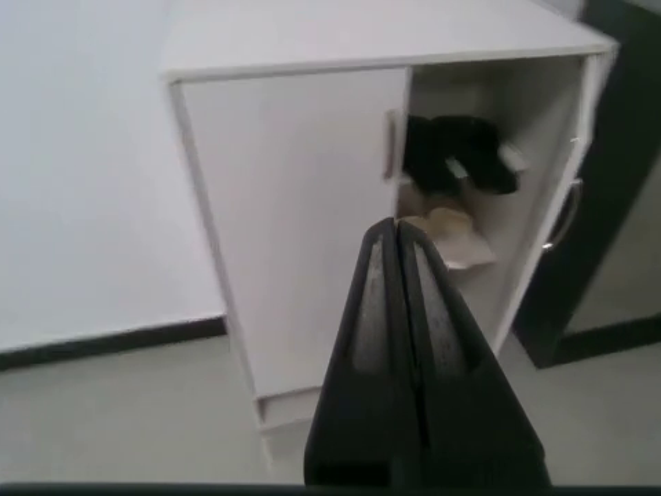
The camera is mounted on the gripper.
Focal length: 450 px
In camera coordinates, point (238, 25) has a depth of 50.4 cm.
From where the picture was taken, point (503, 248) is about 77.9 cm away.
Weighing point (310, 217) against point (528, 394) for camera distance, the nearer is point (310, 217).
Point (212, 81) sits 42.9 cm from the camera.
